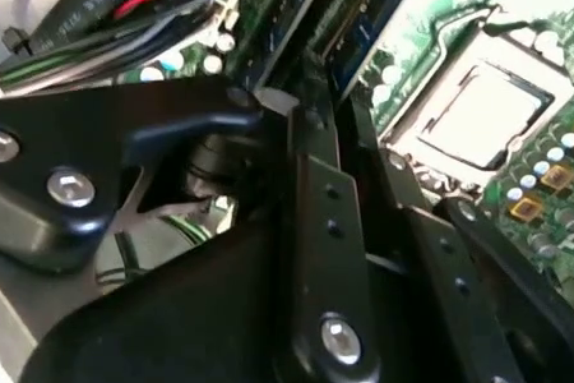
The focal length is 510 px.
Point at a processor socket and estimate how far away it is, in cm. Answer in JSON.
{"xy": [498, 92], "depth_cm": 17.5}
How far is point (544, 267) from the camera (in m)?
0.231
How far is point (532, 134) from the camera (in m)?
0.185
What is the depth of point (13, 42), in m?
0.111
